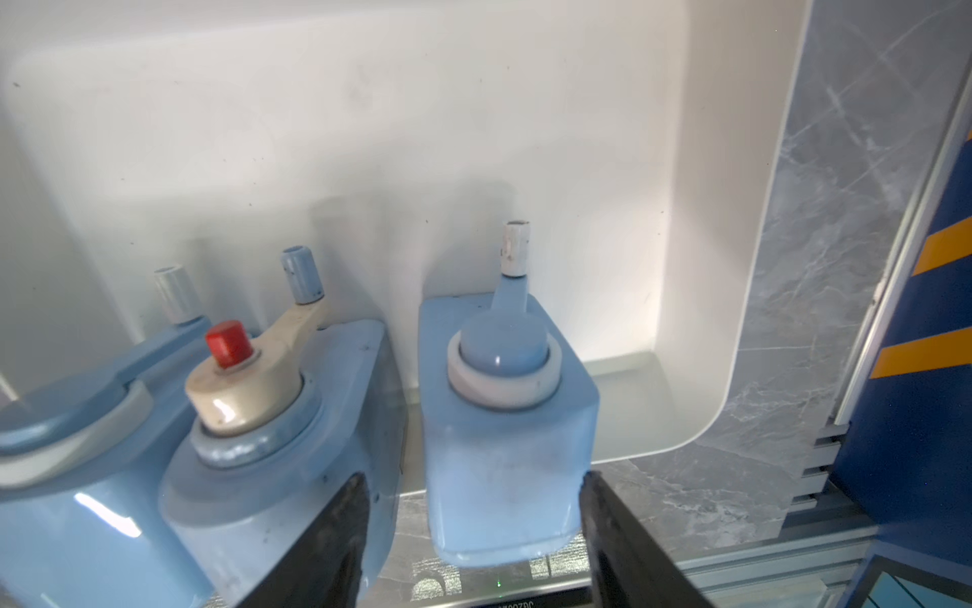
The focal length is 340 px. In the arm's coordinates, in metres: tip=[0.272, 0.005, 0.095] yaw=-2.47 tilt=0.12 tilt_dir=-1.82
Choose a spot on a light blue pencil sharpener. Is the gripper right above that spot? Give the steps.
Light blue pencil sharpener: pixel (511, 400)
Spot straight below the gripper: (477, 479)
Error right in the image ≈ 0.009 m
Error up in the image ≈ 0.023 m
Image right, in the arm's axes = (cos(yaw), sin(yaw)) = (cos(-2.47), sin(-2.47)) = (-0.783, -0.622)
Image up, in the arm's axes = (-sin(yaw), cos(yaw)) = (0.622, -0.783)
Move = error right · image right + error up · image up = 0.009 · (-0.783, -0.622) + 0.023 · (0.622, -0.783) = (0.007, -0.024) m
Goal = tip + move = (0.272, 0.005) + (0.007, -0.024) = (0.279, -0.019) m
Length of the move = √(0.007² + (-0.024)²) = 0.025 m
Lined up (within 0.02 m)? 0.025 ≥ 0.02, so no
